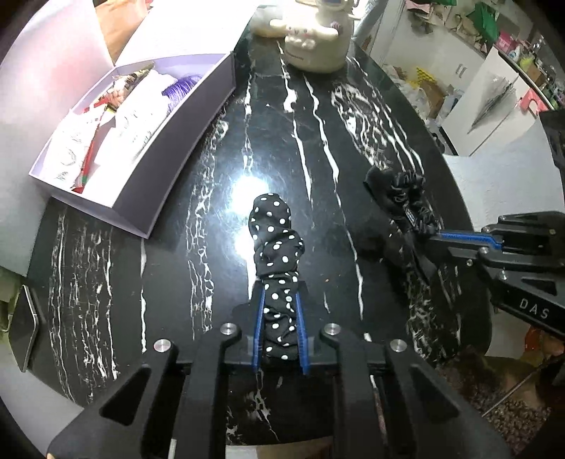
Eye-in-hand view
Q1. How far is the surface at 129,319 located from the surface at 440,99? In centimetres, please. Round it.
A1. 228 cm.

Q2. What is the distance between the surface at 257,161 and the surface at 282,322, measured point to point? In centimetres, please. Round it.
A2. 15 cm.

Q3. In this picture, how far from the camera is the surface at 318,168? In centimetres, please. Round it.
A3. 20 cm.

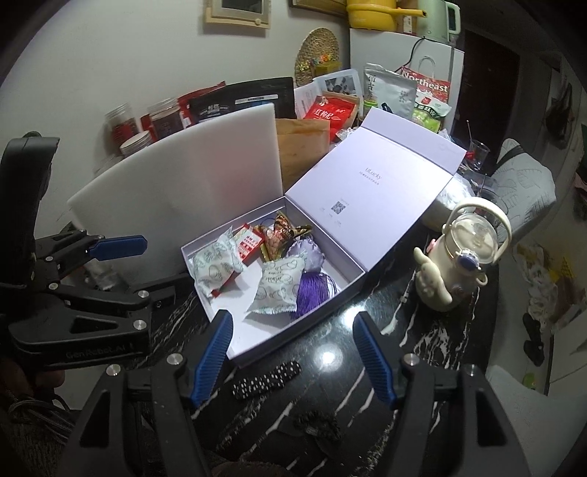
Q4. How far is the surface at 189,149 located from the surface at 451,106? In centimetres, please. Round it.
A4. 88 cm.

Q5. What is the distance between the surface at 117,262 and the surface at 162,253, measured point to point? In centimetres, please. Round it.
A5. 9 cm.

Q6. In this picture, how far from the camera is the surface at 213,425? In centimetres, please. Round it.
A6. 23 cm.

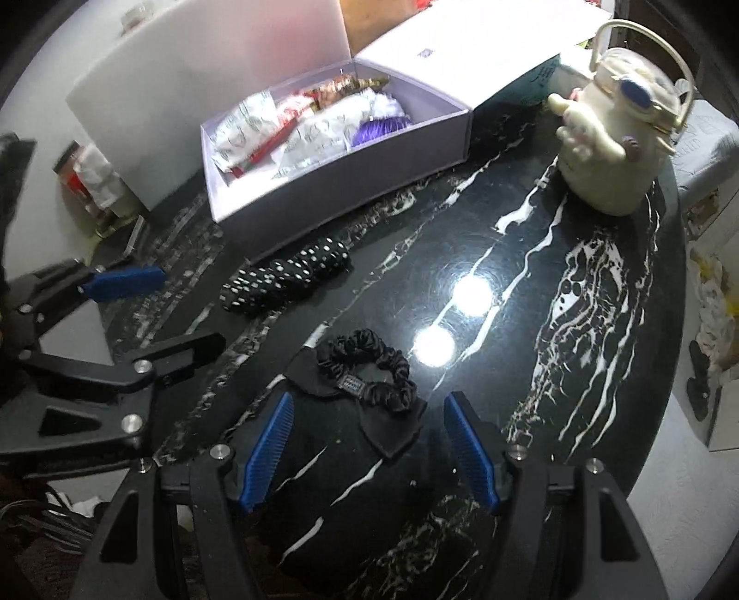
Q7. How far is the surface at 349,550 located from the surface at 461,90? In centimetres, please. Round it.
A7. 35 cm.

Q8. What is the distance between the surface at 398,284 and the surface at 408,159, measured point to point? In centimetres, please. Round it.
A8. 10 cm.

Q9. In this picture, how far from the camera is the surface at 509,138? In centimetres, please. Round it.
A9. 23 cm.

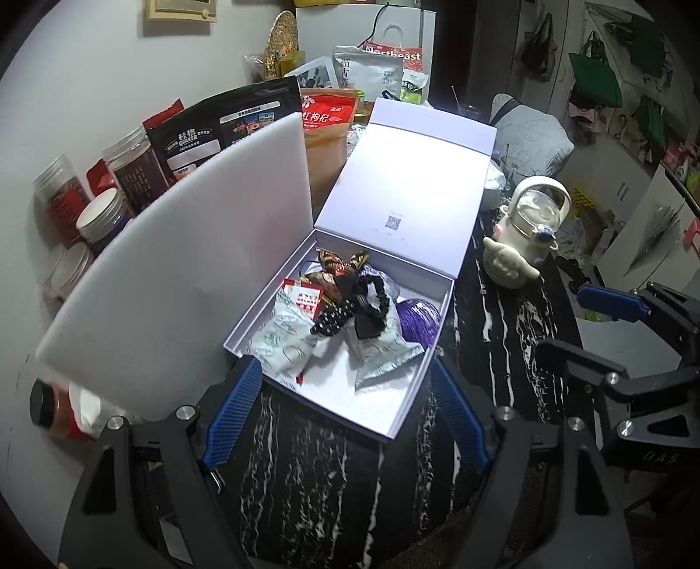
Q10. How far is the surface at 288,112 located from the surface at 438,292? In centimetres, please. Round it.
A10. 35 cm.

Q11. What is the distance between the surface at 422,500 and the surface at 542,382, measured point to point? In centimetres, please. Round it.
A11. 25 cm.

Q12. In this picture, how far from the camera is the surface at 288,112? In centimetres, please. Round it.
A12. 33 cm.

